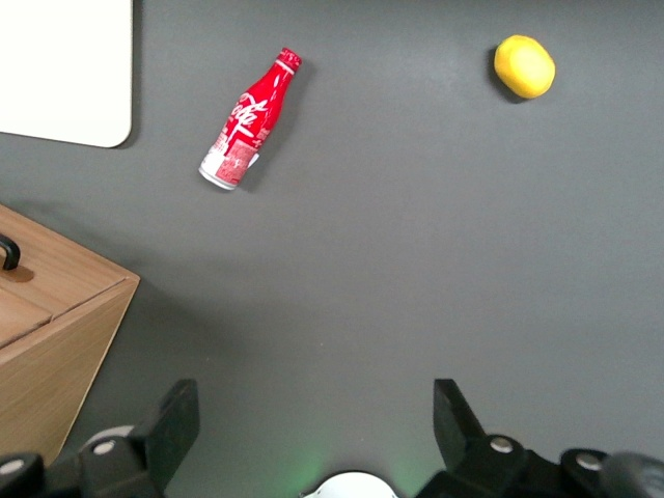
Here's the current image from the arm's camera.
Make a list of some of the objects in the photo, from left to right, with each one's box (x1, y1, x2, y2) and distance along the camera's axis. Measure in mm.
1. wooden drawer box: [0, 205, 139, 464]; 452 mm
2. white rectangular board: [0, 0, 133, 147]; 515 mm
3. red coca-cola bottle: [199, 48, 301, 190]; 477 mm
4. yellow lemon: [494, 34, 555, 99]; 474 mm

